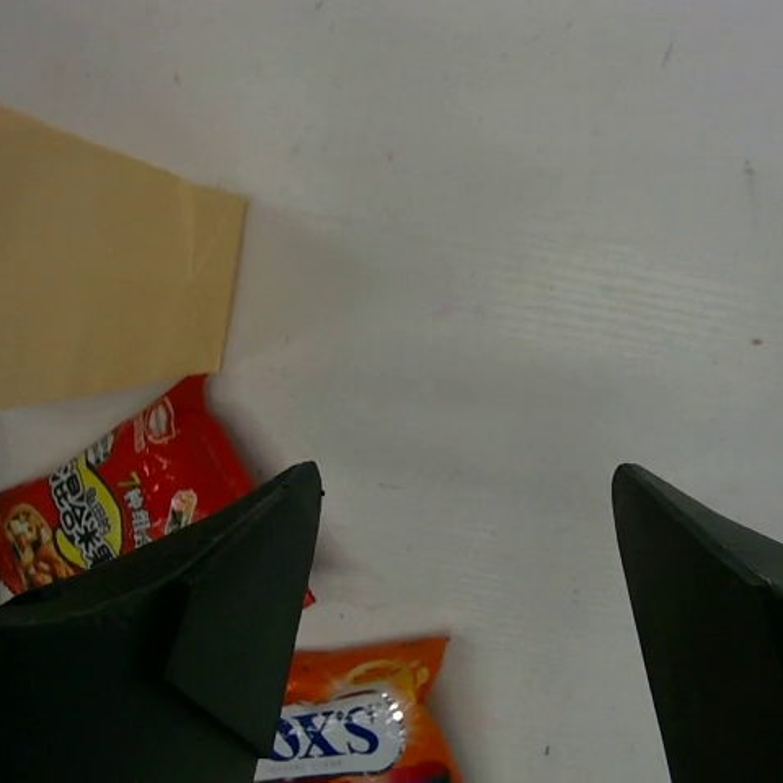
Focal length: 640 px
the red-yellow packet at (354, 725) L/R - Left
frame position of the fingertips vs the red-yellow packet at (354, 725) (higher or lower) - Higher
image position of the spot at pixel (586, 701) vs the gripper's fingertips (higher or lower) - Lower
